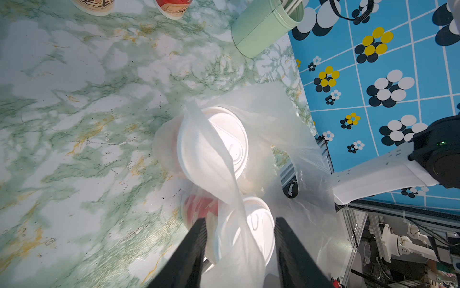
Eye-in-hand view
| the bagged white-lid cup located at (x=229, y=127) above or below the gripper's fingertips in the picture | above |
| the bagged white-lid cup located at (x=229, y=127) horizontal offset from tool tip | left by 0.010 m |
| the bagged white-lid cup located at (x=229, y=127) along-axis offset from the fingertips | 0.118 m |
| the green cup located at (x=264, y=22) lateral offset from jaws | right by 0.062 m |
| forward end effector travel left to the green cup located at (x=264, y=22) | 0.378 m |
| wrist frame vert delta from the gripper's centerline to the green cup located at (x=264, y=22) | up by 0.138 m |
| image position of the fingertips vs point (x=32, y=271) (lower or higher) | higher |
